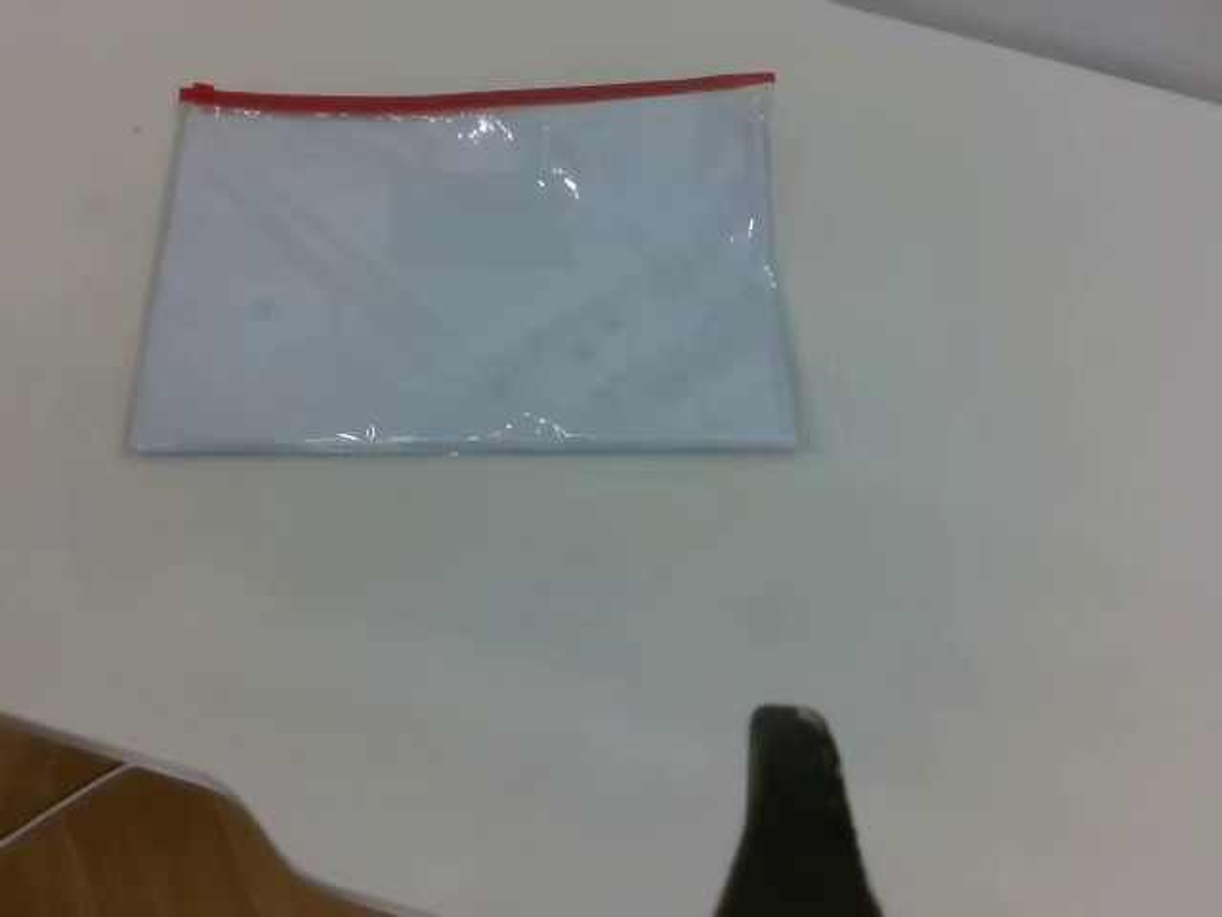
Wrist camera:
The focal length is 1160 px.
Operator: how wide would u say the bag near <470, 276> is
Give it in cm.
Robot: 32.0 cm.
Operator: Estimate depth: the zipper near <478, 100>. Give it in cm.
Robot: 66.4 cm.
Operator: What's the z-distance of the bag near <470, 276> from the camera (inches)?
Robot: 23.6 in.
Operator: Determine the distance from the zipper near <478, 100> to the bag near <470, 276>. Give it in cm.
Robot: 12.9 cm.
